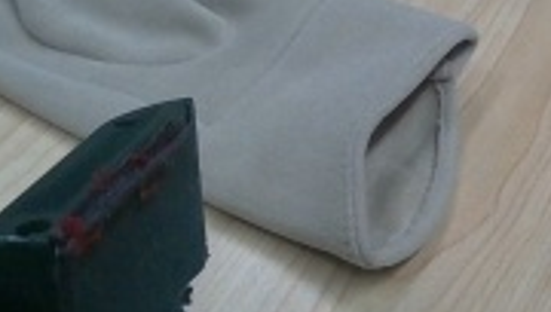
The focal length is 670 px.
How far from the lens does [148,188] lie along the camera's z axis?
85 millimetres

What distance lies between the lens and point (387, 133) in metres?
0.182

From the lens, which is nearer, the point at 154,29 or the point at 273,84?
the point at 273,84

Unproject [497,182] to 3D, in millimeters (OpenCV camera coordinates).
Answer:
(58, 7, 167)

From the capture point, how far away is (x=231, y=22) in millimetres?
218

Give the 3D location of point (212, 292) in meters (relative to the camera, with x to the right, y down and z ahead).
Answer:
(-0.013, 0.030, 0.153)

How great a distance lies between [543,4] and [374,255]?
4.97 inches

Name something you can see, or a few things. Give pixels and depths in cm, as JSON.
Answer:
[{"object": "mid glove", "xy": [133, 41], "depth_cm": 21.7}]

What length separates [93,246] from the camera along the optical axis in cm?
7.4

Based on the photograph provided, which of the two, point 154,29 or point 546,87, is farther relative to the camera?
point 154,29

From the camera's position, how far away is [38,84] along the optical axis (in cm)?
20.5

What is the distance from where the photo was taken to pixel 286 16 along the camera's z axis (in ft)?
0.679

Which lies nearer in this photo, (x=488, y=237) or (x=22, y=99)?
(x=488, y=237)

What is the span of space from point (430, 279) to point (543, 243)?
0.099ft

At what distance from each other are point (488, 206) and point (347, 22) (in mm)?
69

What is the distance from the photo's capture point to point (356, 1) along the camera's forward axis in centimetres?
19.7

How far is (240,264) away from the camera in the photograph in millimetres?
157

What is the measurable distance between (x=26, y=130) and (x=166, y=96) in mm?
37
